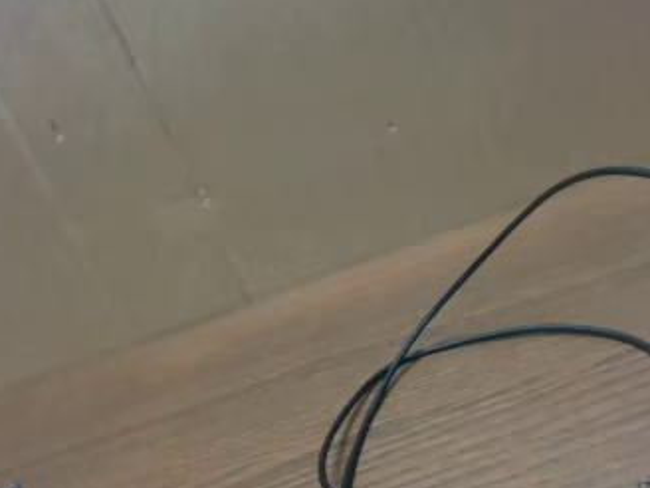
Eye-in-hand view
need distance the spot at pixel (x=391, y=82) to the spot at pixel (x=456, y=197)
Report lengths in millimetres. 124
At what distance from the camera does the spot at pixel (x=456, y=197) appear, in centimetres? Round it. 61
